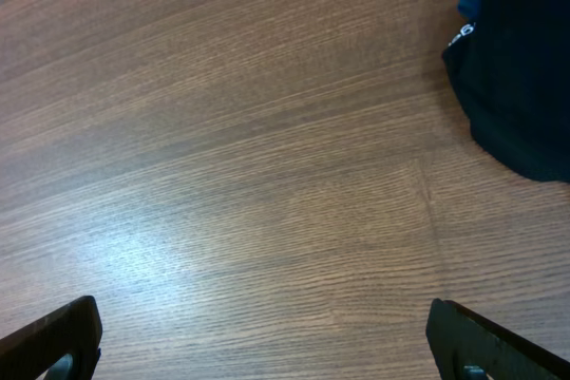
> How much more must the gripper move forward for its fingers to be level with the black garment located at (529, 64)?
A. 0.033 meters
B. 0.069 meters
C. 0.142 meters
C. 0.142 meters
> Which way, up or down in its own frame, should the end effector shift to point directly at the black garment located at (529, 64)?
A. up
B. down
A. up
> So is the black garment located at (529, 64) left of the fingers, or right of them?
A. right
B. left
A. right
